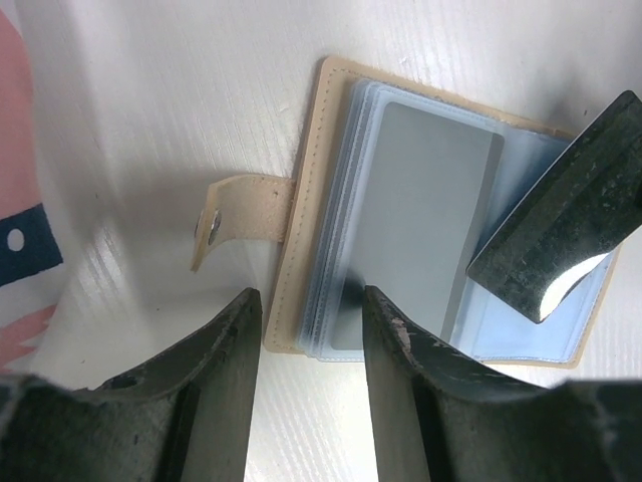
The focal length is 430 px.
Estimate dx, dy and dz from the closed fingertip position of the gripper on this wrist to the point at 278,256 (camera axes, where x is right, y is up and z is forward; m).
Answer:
(-0.011, 0.014, 0.002)

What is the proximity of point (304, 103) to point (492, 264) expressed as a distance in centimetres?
9.4

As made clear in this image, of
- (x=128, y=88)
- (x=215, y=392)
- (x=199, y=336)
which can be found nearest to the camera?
(x=215, y=392)

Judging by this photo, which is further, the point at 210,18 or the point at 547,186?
the point at 547,186

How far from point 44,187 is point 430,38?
13.3 centimetres

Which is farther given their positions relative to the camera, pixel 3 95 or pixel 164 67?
pixel 164 67

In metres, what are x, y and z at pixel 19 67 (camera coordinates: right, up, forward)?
(-0.059, 0.034, 0.084)

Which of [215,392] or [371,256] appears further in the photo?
[371,256]

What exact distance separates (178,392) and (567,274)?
0.556 feet

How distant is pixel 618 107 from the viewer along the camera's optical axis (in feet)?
0.506

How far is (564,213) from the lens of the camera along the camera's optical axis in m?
0.168

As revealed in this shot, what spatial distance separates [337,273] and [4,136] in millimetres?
101

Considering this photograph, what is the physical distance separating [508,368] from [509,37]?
0.140 metres

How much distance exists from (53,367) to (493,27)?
0.622 feet

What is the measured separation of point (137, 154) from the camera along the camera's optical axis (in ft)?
0.420

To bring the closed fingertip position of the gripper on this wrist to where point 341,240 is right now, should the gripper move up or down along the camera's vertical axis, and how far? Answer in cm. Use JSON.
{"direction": "up", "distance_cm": 1.9}

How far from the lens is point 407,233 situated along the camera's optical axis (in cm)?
15.5

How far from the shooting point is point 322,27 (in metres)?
0.138

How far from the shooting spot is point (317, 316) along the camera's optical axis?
151 millimetres

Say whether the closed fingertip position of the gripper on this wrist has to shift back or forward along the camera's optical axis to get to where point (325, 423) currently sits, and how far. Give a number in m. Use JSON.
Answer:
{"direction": "forward", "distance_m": 0.026}

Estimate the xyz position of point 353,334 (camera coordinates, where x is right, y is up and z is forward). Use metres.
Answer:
(0.012, -0.034, 0.160)

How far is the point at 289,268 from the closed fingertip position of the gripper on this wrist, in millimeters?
12

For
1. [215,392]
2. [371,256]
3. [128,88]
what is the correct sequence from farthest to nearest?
[371,256] > [128,88] > [215,392]

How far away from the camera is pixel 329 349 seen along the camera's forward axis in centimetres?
15.6

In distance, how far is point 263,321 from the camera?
0.508ft

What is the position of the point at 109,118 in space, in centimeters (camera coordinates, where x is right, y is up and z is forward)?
(-6.1, 3.5, 12.3)

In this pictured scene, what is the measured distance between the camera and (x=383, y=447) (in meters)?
0.101
